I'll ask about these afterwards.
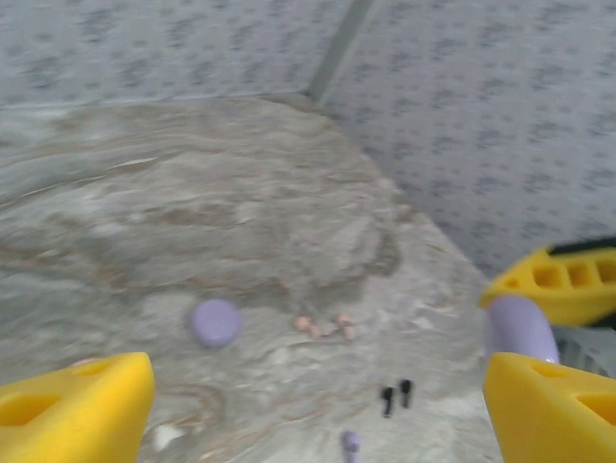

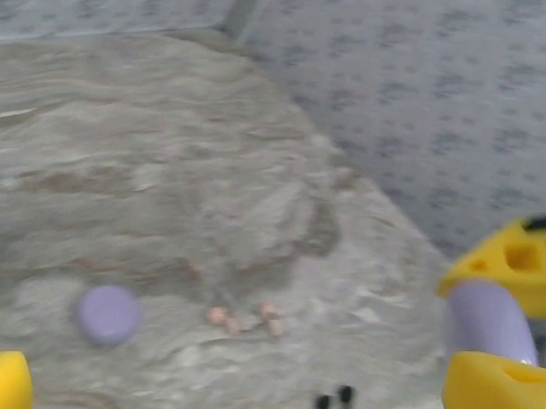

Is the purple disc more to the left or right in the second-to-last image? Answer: left
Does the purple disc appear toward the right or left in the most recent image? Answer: left
